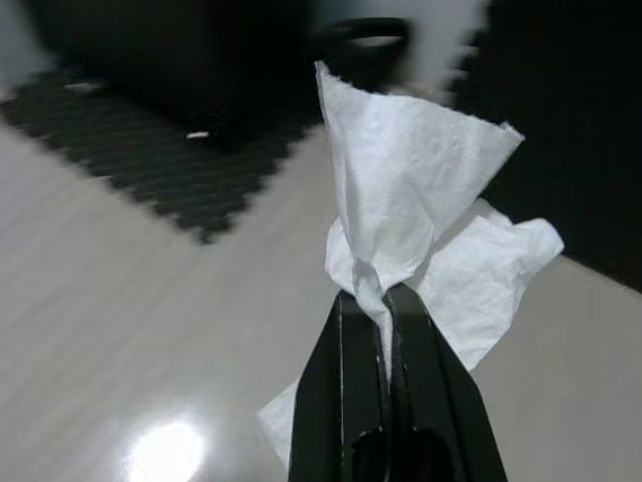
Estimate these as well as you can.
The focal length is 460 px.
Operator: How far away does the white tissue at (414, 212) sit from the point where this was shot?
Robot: Maybe 10.2 cm.
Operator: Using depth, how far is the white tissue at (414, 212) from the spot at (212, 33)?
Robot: Best guess: 78.5 cm.
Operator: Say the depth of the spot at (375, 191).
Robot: Roughly 9.8 cm.
